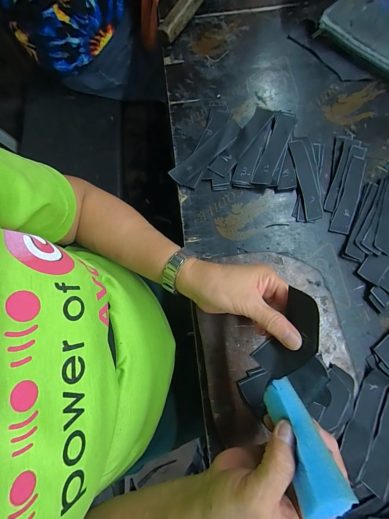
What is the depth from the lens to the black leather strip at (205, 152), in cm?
34.8
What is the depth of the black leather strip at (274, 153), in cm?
34.2
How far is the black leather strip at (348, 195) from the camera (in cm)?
33.1
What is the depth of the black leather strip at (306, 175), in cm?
33.4
